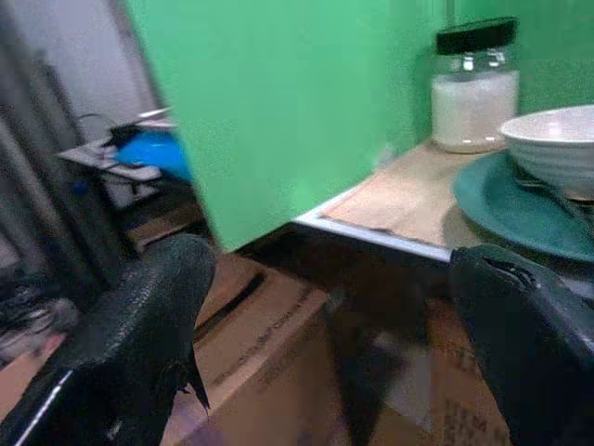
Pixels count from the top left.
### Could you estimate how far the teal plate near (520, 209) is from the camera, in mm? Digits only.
348

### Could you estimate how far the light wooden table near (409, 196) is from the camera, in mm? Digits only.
428

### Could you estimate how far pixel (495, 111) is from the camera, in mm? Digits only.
477

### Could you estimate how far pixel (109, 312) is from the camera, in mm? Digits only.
64

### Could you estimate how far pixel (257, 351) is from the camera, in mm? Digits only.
530

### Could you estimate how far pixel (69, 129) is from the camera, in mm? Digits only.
964

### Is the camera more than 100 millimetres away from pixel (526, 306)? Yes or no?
no

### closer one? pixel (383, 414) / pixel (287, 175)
pixel (287, 175)

